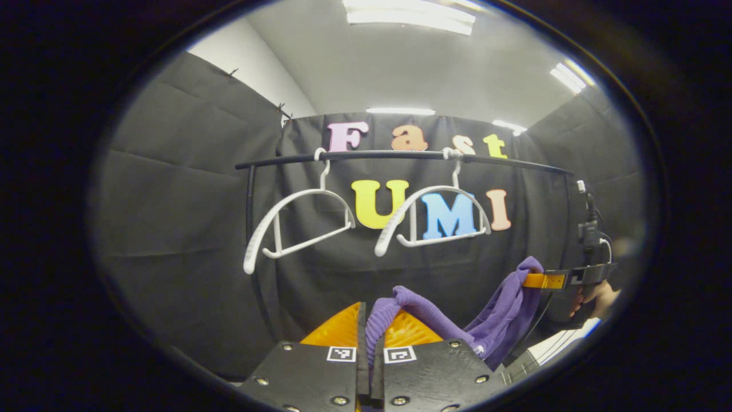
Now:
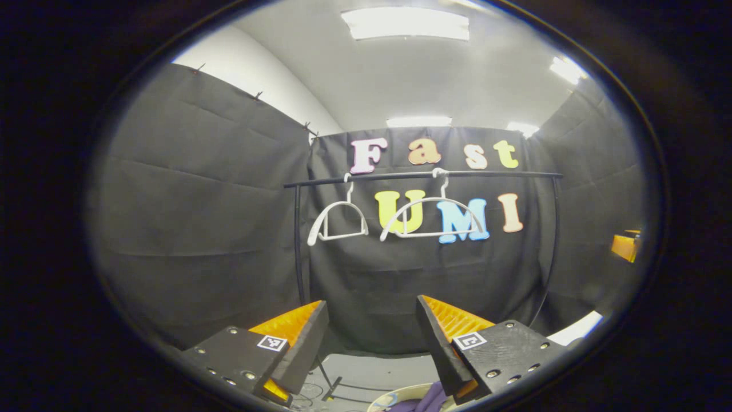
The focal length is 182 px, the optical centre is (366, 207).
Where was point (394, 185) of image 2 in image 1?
[374, 174]
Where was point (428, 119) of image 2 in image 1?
[412, 110]
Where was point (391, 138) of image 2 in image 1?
[373, 123]
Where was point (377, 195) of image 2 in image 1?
[354, 185]
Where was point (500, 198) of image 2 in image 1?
[488, 193]
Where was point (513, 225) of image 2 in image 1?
[501, 223]
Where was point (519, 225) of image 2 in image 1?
[507, 223]
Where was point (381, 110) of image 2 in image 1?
[363, 99]
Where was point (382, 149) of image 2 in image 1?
[362, 133]
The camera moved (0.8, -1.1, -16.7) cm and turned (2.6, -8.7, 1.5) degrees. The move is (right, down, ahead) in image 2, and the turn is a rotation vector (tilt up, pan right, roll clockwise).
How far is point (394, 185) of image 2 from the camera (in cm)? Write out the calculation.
In image 1: (374, 174)
Lens distortion: small
Corrected for the turn = (374, 174) rotated by (-2.6, 8.7, -1.5) degrees = (401, 181)
Parallax in x = 401 - 394 = 7 px, too small to triangulate
Depth by eye ≈ 119.1 cm
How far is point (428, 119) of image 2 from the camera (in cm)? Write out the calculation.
In image 1: (412, 110)
Lens distortion: too large to triangulate
Depth by eye ≈ 271.4 cm
